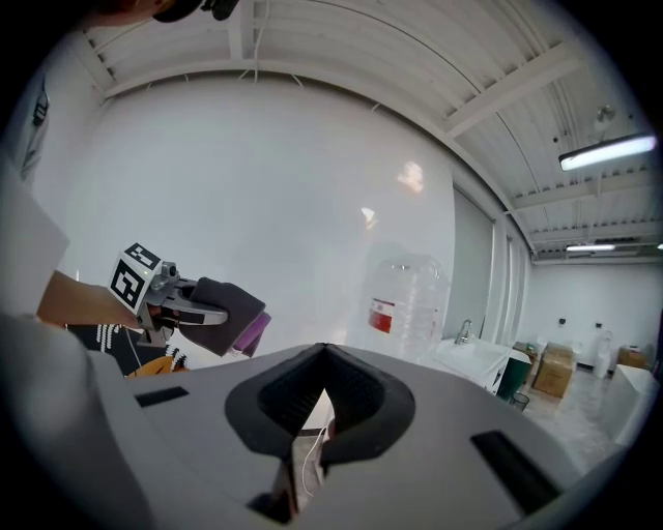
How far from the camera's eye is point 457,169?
1260 mm

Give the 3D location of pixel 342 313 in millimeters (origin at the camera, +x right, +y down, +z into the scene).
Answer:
(66, 284, 893)

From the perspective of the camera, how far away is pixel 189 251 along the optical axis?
67.0cm

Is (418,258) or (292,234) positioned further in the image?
(292,234)

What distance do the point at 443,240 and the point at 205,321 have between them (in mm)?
1491

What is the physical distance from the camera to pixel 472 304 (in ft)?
4.936

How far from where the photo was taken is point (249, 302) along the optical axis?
24.2cm

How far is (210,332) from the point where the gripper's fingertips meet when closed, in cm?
24.3

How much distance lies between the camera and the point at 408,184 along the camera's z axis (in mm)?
1027

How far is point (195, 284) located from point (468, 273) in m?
2.216

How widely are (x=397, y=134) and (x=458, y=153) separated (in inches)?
30.68

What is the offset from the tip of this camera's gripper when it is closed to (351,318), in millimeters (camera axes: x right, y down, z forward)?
(131, 269, 803)

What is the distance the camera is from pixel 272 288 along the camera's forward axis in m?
0.790

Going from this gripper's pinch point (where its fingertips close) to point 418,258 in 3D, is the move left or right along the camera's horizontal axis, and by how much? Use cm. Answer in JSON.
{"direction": "right", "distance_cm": 30.8}

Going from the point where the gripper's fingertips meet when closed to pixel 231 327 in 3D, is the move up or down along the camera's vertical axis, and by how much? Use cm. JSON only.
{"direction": "down", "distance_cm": 5.5}

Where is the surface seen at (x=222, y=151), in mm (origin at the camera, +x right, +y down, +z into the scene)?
(-651, -679, 698)

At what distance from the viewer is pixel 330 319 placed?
0.874 meters

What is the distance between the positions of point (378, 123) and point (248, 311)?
4.929 feet

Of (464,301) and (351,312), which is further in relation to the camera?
(464,301)

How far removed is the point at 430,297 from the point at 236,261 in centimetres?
88.2

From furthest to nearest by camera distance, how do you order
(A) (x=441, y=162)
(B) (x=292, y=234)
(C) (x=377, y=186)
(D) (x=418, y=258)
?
(A) (x=441, y=162) > (C) (x=377, y=186) > (B) (x=292, y=234) > (D) (x=418, y=258)

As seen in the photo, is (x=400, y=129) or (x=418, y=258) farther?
(x=400, y=129)

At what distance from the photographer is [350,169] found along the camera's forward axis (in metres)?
0.904

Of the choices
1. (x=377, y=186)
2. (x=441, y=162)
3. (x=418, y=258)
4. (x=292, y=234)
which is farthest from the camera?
(x=441, y=162)

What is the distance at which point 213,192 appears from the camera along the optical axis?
27.56 inches

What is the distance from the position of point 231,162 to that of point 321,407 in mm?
1676

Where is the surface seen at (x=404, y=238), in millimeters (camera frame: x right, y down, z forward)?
(506, -182, 1011)
